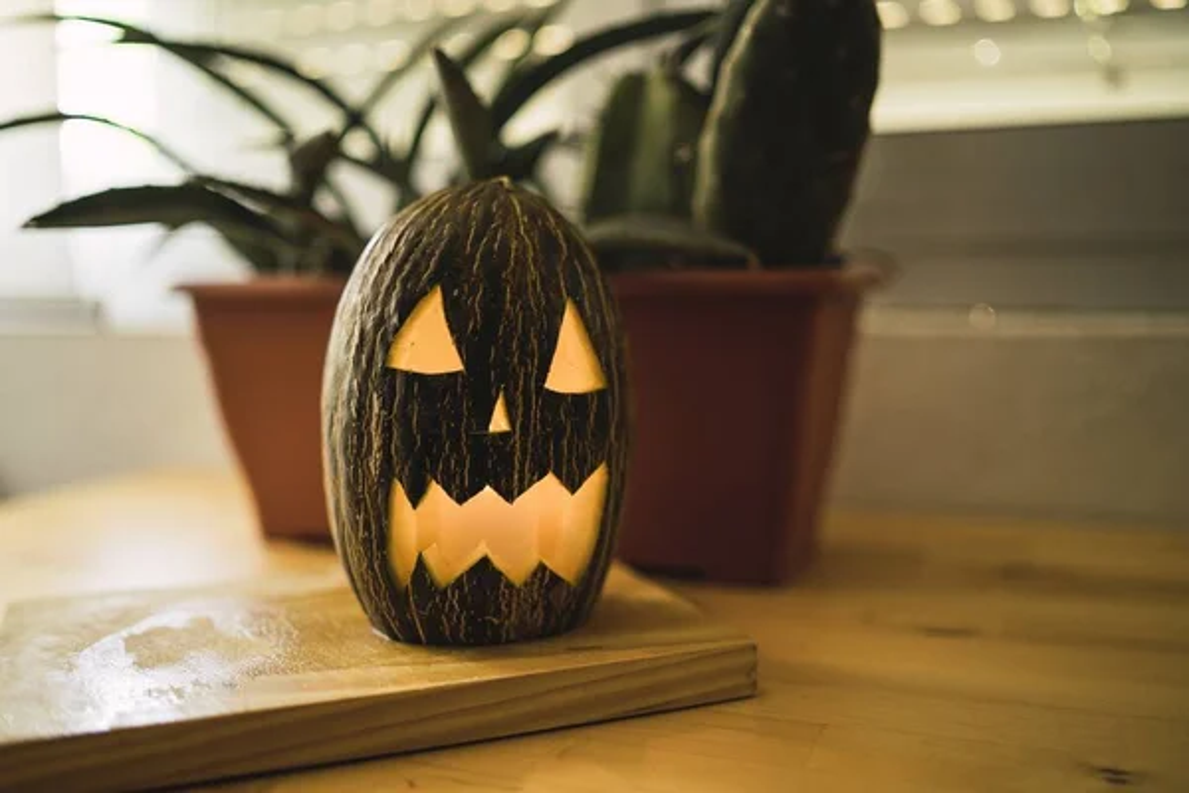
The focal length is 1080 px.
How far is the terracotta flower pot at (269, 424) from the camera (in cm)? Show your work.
Edge pixels: (284, 275), (271, 537)
Physical size ≈ 17.6 cm
Size in pixels = √((284 - 271)² + (537 - 275)²) = 262 px
Depth = focal length · physical size / size in pixels = 1080 · 17.6 / 262 = 72.5 cm
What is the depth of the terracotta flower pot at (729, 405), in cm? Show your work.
Edge pixels: (745, 271), (745, 584)
Physical size ≈ 18.3 cm
Size in pixels = 584 - 271 = 313 px
Depth = focal length · physical size / size in pixels = 1080 · 18.3 / 313 = 63.1 cm
